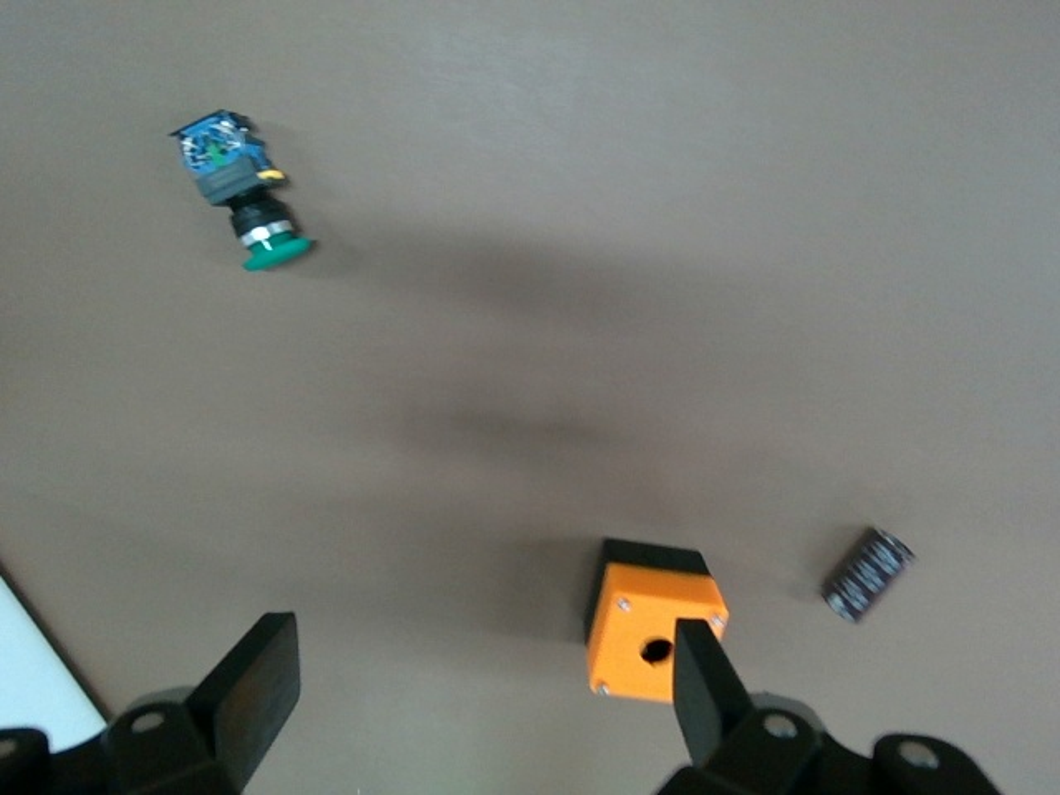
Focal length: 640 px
How far from the camera would you say the orange box located at (653,587) is?

399 millimeters

How much is the distance from the small black cylinder located at (878,558) to the orange box located at (653,587)?

159 millimeters

